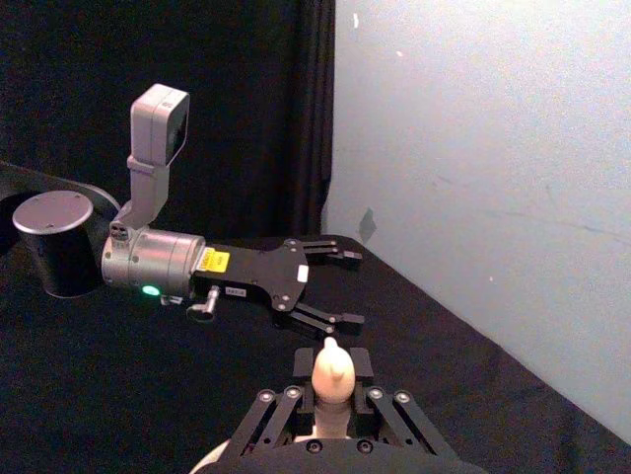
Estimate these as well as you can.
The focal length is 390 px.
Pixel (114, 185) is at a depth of 84.0 cm.
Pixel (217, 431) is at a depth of 34.9 cm.
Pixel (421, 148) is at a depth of 63.3 cm.
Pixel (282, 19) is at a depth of 87.4 cm.
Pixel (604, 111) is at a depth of 36.7 cm.
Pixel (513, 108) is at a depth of 46.2 cm.
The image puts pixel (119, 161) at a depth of 83.0 cm.
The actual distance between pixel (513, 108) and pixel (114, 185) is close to 77.2 cm.
